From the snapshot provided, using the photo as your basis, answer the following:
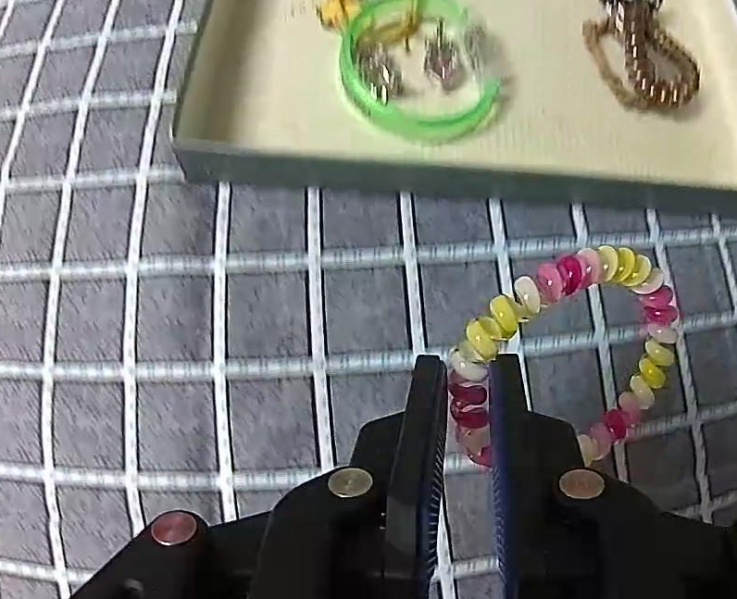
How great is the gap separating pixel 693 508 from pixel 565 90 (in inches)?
8.30

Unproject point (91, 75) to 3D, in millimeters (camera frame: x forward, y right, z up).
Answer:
(251, -146, 106)

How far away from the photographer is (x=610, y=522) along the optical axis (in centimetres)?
6.6

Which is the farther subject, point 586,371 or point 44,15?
point 44,15

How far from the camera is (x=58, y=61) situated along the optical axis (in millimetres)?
254

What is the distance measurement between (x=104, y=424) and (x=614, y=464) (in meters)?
0.207

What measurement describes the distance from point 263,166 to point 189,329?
71mm

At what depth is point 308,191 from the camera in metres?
0.240

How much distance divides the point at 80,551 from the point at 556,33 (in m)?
0.336

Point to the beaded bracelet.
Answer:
(570, 333)

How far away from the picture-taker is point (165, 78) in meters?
0.253

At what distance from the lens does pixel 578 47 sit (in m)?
0.267

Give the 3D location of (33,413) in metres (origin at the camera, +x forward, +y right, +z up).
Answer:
(0.209, -0.142, -0.051)

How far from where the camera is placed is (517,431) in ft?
0.293

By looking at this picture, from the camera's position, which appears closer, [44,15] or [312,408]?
[312,408]

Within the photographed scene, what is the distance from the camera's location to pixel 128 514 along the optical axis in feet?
0.662

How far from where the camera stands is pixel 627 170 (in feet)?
0.817

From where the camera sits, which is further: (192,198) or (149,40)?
(149,40)
